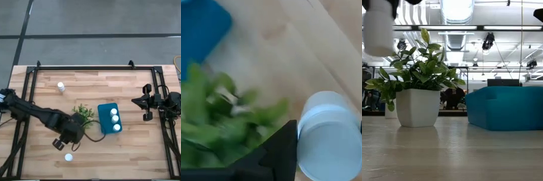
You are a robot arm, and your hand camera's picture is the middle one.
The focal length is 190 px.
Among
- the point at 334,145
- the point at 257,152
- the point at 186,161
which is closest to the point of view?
the point at 257,152

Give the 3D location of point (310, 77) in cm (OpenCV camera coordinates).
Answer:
(5.5, -1.8, 26.7)

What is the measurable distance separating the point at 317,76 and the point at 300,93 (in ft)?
0.115

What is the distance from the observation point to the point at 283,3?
10.59 inches

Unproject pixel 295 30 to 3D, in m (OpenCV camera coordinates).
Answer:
(0.034, -0.083, 0.268)

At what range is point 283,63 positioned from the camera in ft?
0.904

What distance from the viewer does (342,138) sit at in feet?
0.296

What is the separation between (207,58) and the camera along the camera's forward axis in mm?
305

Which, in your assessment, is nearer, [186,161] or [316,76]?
[186,161]

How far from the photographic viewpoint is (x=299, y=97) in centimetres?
27.3

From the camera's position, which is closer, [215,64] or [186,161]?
[186,161]

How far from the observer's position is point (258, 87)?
11.33 inches

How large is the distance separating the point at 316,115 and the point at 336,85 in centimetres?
17.1

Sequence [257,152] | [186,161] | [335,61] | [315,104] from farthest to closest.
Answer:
1. [335,61]
2. [186,161]
3. [315,104]
4. [257,152]

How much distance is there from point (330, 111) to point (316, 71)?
0.558 feet

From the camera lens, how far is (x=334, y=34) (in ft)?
0.832

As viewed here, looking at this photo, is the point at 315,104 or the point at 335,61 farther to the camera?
the point at 335,61

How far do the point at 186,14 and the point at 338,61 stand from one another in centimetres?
22.9

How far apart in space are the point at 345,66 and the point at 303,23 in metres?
0.083

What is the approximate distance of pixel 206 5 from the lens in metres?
0.299

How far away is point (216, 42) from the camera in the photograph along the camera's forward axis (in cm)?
29.9

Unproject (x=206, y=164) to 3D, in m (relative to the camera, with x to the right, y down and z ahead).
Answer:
(-0.050, 0.059, 0.164)

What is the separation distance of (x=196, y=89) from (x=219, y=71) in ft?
0.419
